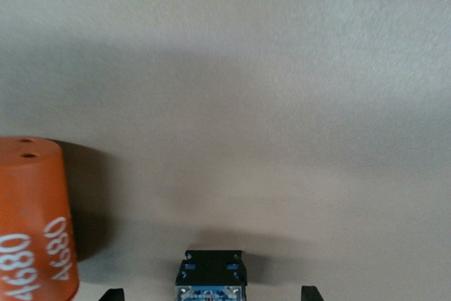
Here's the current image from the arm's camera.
Which side would I find the orange cylinder on relative to my fingers, left or right?
left
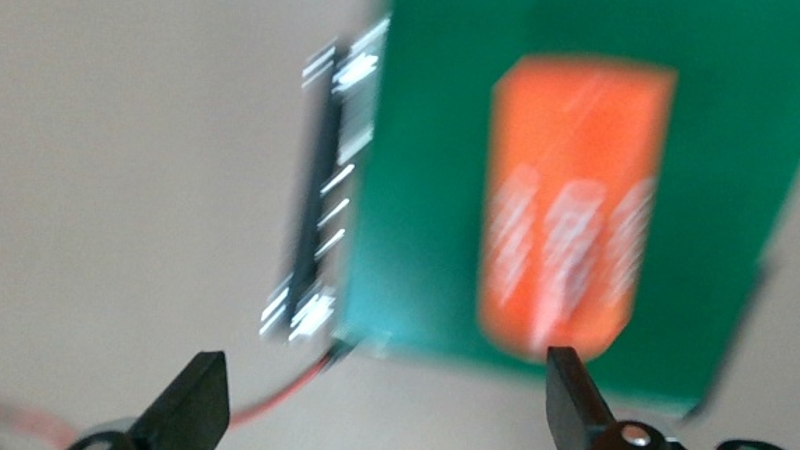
Which side would I find the orange cylinder on relative to my fingers, left or right?
right
